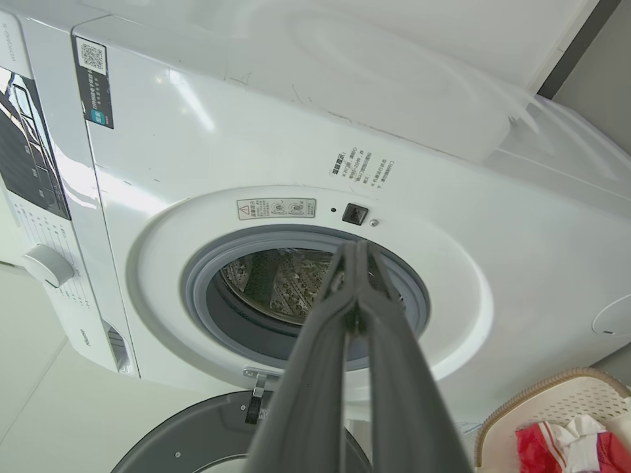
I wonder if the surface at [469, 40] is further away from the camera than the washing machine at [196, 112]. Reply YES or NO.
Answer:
YES.
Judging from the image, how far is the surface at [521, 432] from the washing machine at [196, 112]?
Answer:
647 millimetres.
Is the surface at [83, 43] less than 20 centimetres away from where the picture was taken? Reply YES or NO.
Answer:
NO.
